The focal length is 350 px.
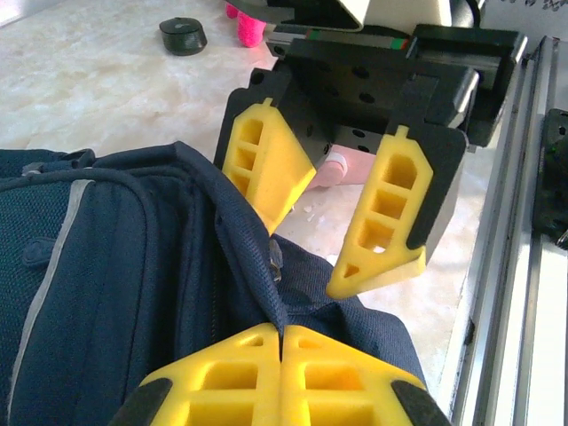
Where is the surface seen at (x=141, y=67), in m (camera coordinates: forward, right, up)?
(0.466, -0.184, 0.200)

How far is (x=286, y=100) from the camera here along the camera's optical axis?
0.142 meters

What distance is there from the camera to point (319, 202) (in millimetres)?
326

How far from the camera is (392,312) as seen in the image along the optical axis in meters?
0.263

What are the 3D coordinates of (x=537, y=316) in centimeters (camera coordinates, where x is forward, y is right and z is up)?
(26.5, 19.9, -7.7)

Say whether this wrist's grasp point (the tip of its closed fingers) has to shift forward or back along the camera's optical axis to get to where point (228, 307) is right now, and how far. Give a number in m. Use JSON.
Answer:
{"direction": "forward", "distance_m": 0.025}

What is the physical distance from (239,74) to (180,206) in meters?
0.369

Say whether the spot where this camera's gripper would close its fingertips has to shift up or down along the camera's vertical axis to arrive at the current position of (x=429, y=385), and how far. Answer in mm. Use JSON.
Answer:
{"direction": "down", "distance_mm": 79}

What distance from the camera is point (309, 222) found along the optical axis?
0.313 m

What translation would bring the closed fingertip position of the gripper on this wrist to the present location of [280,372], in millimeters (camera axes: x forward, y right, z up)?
(-27, 0, 4)

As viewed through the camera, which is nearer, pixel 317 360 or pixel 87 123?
pixel 317 360

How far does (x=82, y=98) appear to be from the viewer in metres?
0.421

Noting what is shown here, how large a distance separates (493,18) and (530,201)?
1.268 feet

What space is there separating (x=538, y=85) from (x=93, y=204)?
1.846 ft

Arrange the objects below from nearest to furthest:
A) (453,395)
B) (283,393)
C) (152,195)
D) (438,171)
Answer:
(283,393)
(438,171)
(152,195)
(453,395)

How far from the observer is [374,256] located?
0.119 metres

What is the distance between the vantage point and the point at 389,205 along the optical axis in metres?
0.121

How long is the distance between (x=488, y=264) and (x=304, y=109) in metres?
0.237

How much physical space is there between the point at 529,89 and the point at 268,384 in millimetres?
563

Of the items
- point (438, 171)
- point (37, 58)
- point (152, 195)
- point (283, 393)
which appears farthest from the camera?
point (37, 58)

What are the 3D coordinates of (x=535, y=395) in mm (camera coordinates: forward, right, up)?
(231, 172, -120)

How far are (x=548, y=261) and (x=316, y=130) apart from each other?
260 mm

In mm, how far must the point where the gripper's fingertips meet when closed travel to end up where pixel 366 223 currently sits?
52

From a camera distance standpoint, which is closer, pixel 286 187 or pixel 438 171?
pixel 438 171

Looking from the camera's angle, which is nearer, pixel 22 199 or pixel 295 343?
pixel 295 343

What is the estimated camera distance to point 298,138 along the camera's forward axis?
15.7 cm

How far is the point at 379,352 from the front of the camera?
11.9 cm
